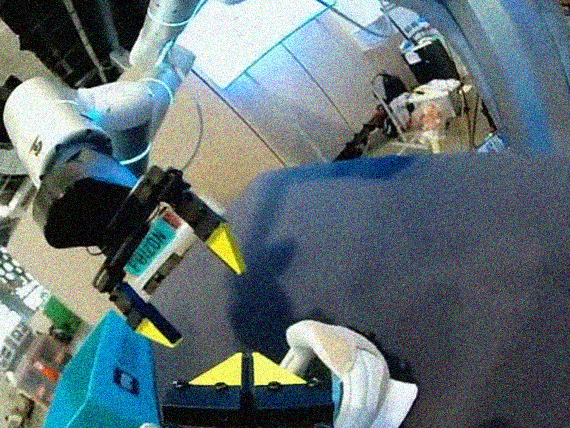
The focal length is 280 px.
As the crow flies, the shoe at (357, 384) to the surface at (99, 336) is 70.6 centimetres.
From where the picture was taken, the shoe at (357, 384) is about 14.2 centimetres away.
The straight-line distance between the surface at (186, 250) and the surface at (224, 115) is 109.0 centimetres.
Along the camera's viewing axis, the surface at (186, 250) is 169.9 centimetres out.
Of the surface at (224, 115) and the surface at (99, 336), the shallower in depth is the surface at (99, 336).
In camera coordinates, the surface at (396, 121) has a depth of 217.9 centimetres.
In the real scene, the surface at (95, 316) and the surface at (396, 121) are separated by 327.8 centimetres, point to point.
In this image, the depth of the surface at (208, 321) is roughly 49.4 centimetres.
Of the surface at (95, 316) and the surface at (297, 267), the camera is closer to the surface at (297, 267).
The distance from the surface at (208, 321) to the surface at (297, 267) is 21.4 centimetres.
